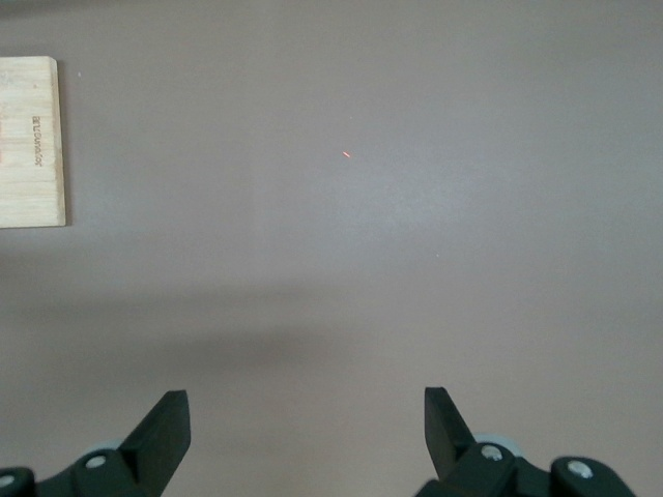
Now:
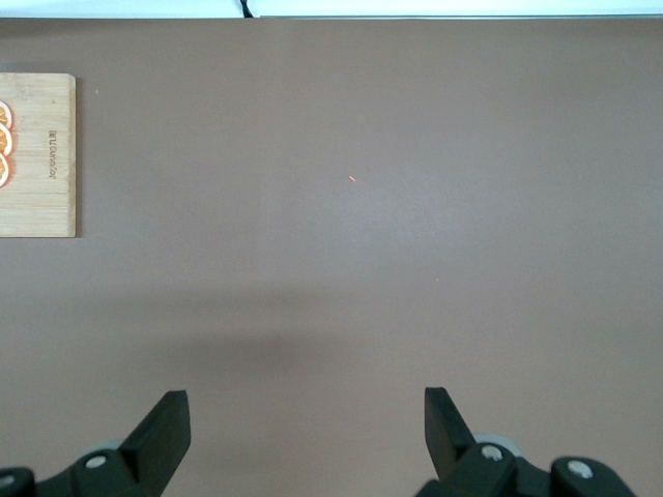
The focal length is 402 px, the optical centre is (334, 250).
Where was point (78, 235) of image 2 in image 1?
[68, 223]
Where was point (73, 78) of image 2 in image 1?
[53, 61]
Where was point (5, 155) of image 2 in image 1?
out of view
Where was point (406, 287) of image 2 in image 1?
[406, 264]
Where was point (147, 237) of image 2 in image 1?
[139, 223]
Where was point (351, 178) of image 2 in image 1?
[345, 154]
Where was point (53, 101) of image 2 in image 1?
[34, 86]
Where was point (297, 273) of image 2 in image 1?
[293, 254]
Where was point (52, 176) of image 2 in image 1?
[38, 163]
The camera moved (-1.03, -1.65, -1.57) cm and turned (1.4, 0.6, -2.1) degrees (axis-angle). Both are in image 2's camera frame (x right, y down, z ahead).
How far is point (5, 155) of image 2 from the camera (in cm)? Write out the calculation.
Same point in image 1: out of view, so can't triangulate
Depth by eye ≈ 57.6 cm
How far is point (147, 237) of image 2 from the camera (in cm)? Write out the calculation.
Same point in image 1: (139, 223)
Lens distortion: small
With the camera's turn undone = (139, 223) rotated by (-1.4, -0.6, 2.1) degrees = (135, 226)
Shift in x = 135 - 147 = -12 px
Pixels from centre = 135 - 334 = -199 px
Depth = (focal length × move right - pixels from centre × move ahead) / shift = (402 × (-1.03) - (-199) × (-1.57)) / (-12) = (-414.06 - 312.43) / (-12) = -726.49 / (-12) = 60.5 cm
